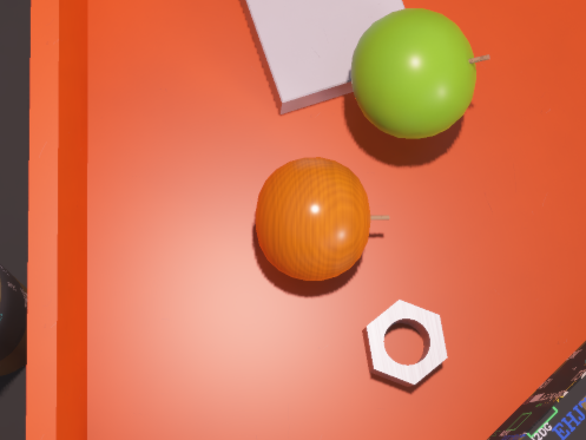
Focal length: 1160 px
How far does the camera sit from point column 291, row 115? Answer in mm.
It's 642 millimetres away.
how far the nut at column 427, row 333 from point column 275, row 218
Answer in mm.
approx 103 millimetres
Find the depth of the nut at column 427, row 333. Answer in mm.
I'd say 603 millimetres.
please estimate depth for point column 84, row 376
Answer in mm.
It's about 592 millimetres away.
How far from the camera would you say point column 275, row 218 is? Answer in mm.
Roughly 573 millimetres.
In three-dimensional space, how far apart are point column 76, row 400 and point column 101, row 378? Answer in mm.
Just about 51 millimetres.
